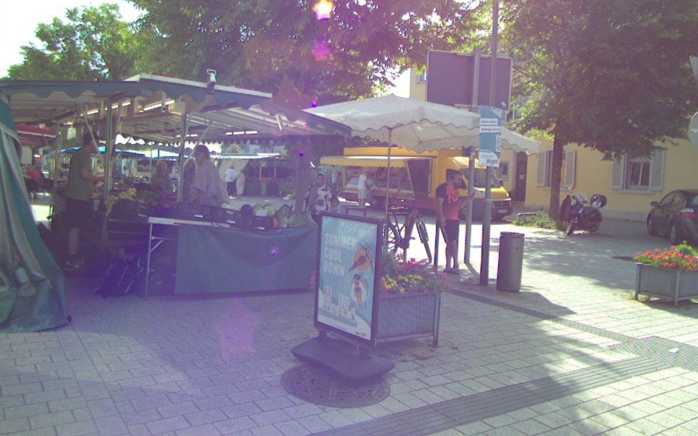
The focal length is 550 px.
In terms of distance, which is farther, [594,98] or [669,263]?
[594,98]

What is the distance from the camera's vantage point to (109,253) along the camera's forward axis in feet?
22.8

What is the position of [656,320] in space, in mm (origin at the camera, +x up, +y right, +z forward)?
(-1107, 3440, 6759)

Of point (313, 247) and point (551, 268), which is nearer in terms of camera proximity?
point (313, 247)

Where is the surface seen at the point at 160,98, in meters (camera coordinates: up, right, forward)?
(1.24, -2.04, 5.75)

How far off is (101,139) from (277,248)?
2653 millimetres

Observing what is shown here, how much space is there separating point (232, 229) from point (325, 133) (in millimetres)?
1964

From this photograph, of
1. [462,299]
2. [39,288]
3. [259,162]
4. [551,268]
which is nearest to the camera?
[39,288]

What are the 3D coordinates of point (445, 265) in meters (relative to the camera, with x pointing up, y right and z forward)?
(-0.76, 1.59, 9.62)

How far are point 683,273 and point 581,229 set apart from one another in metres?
11.2

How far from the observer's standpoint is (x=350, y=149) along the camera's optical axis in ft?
88.6

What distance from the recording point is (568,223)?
18246 mm

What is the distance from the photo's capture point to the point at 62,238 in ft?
26.0

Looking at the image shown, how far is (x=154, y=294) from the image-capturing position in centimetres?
606

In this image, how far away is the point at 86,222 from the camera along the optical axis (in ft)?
24.2

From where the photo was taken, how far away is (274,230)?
6589 mm

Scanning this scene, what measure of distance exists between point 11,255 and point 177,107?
96.4 inches

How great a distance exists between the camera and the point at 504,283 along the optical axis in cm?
806

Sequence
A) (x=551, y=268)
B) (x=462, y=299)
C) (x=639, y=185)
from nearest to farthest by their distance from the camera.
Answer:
(x=462, y=299), (x=551, y=268), (x=639, y=185)

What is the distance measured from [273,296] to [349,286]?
249cm

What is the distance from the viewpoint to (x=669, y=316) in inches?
276

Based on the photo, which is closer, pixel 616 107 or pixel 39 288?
pixel 39 288

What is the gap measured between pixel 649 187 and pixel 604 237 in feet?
29.0
